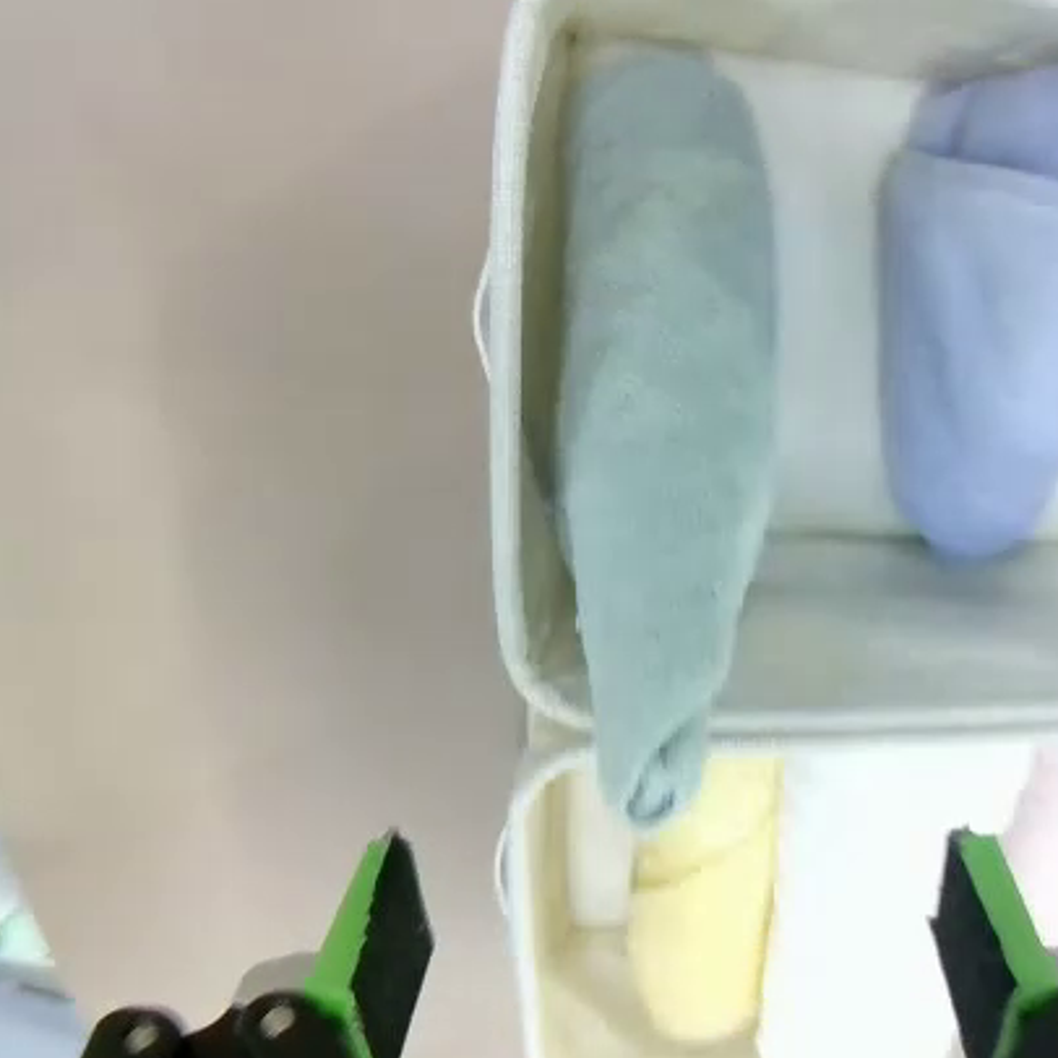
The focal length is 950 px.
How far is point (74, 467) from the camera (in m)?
0.36
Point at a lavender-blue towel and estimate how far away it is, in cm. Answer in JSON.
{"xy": [1048, 269], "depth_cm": 23.7}
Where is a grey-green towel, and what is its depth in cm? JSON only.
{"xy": [663, 454], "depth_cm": 23.9}
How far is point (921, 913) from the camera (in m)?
0.34
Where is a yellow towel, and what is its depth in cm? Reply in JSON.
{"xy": [699, 908], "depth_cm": 39.5}
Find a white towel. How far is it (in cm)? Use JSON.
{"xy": [882, 934], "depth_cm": 34.0}
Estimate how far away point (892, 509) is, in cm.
39.7
